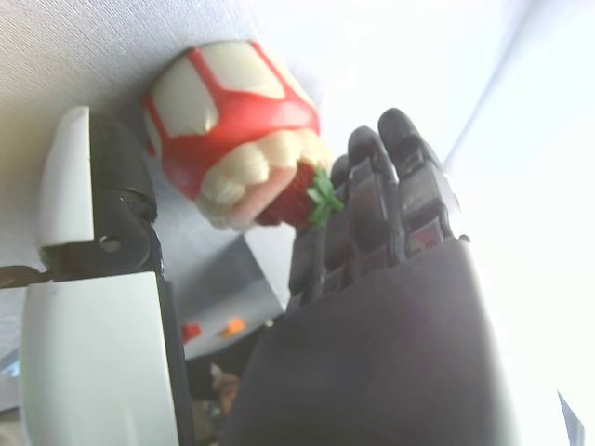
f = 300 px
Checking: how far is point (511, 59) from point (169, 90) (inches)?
10.7
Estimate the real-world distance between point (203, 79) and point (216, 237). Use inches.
6.1
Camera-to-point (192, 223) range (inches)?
8.1
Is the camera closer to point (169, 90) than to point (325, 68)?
yes
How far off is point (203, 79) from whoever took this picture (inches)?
4.0
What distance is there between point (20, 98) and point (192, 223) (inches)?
4.7
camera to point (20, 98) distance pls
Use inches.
3.5
